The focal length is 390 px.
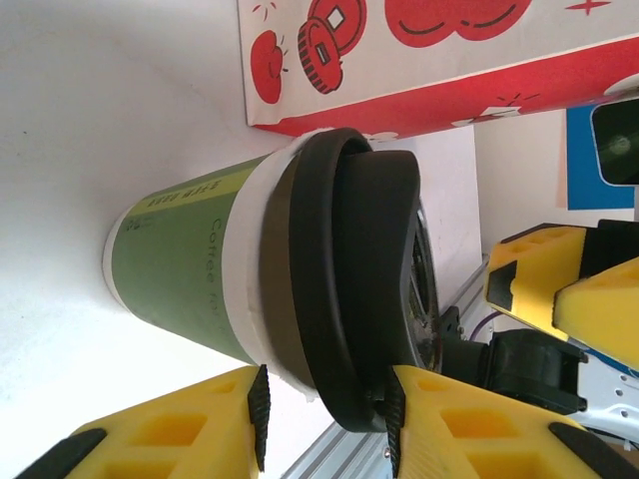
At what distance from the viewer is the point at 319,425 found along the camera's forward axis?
11.88 inches

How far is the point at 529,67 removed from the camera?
0.155 meters

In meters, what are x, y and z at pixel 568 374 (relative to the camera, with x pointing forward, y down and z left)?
(0.370, 0.129, -0.236)

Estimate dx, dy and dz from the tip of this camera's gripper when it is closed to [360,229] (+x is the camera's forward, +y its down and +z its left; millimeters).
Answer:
(3, -37, -8)

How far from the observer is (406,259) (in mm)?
94

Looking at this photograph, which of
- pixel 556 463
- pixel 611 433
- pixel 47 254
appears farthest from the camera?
pixel 611 433

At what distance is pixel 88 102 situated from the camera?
0.167 meters

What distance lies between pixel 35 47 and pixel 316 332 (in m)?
0.158

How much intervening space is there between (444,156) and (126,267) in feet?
1.503

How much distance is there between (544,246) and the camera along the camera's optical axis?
18.3 centimetres

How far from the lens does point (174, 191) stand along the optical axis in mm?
154

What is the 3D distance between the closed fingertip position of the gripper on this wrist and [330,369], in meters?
0.005

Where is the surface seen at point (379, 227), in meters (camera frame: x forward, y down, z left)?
(0.095, -0.003, -0.014)

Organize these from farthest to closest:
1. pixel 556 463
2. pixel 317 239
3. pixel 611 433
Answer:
1. pixel 611 433
2. pixel 317 239
3. pixel 556 463

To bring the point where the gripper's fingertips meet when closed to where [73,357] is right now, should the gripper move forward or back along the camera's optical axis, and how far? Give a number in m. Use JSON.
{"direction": "forward", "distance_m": 0.069}

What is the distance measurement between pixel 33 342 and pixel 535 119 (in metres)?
0.694

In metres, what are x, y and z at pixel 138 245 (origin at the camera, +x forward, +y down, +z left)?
(0.145, 0.003, 0.068)

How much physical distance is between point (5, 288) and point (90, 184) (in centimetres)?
5.2

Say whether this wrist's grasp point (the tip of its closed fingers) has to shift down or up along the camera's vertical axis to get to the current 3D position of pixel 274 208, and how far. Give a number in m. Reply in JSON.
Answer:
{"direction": "up", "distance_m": 0.043}

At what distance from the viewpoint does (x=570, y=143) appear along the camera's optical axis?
0.603m

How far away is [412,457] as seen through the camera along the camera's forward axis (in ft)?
0.236

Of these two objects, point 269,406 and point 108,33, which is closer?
point 269,406

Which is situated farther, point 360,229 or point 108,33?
point 108,33

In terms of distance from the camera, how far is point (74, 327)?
0.533 feet

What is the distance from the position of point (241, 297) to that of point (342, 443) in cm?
28.0

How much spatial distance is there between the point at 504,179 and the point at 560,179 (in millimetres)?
83

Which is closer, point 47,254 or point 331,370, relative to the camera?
point 331,370
